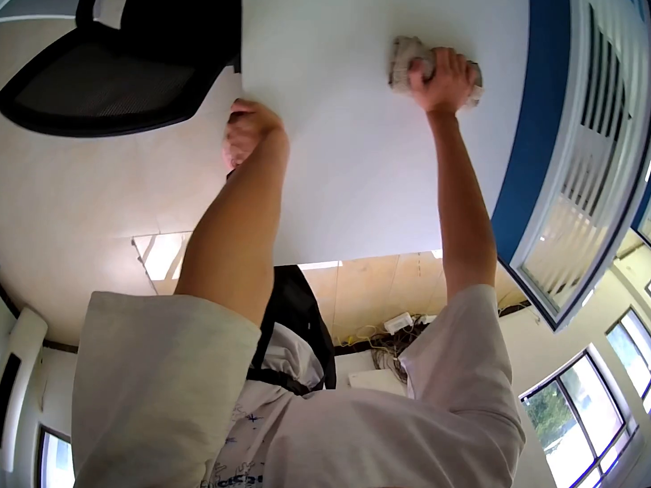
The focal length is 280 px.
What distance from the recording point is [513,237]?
1.873 feet

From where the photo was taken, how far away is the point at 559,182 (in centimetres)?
43.3

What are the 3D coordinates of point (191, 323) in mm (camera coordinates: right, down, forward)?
(-84, 50, 153)

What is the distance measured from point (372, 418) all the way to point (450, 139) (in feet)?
1.336

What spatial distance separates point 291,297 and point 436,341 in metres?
0.456

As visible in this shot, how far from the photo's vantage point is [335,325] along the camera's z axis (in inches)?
84.49

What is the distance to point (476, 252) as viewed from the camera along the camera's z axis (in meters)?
0.327

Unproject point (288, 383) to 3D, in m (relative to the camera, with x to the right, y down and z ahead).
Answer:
(-0.070, 0.265, 0.470)

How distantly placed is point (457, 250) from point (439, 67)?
11.87 inches

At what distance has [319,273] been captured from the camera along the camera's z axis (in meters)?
1.771

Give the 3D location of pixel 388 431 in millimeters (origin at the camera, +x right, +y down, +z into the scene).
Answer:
(57, 170, 202)

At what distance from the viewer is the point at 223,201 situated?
21.8 centimetres

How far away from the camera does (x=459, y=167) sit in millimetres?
374

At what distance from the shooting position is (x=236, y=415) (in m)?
0.238

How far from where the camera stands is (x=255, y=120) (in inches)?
15.27
